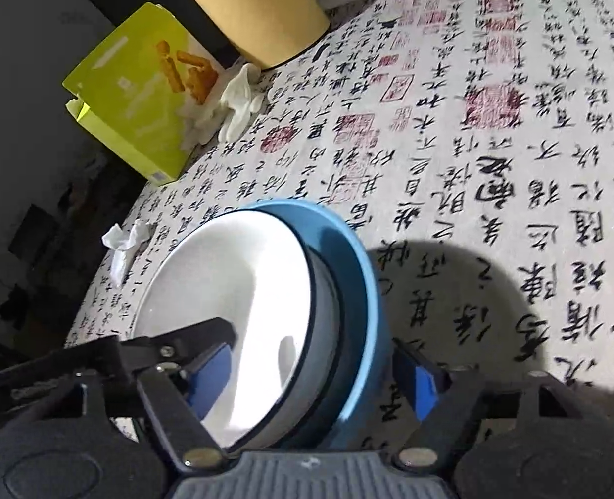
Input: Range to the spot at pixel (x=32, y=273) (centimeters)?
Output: about 172.4 centimeters
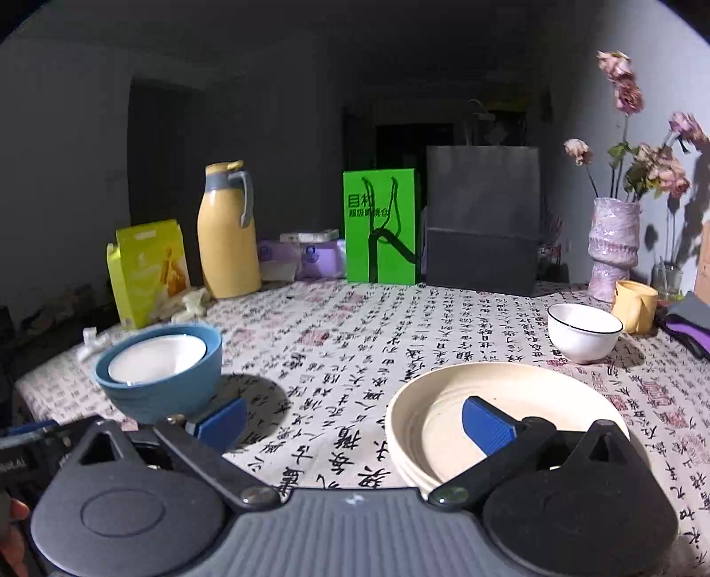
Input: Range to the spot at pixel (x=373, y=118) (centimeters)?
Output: about 355.9 centimeters
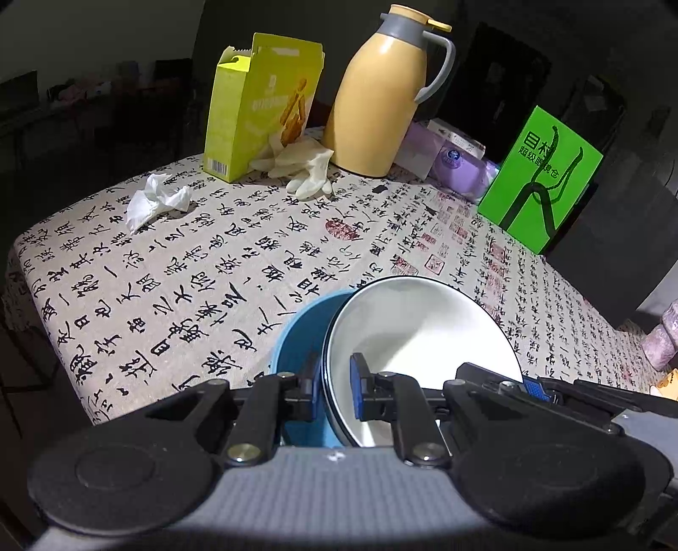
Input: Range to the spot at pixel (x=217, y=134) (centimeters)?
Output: about 35.7 centimeters
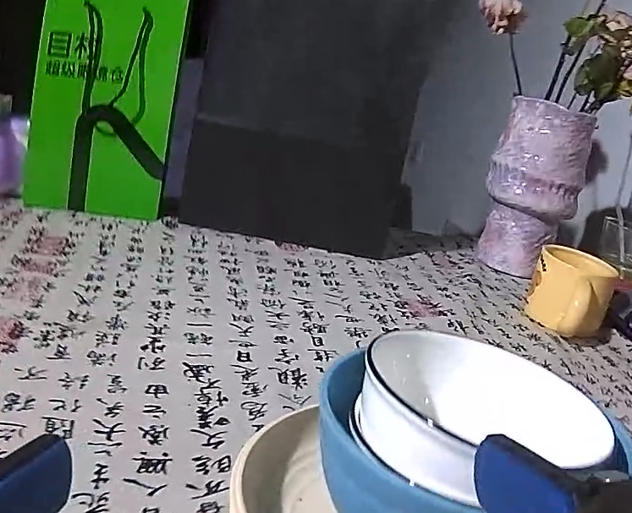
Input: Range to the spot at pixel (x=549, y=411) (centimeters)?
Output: about 29.3 centimeters
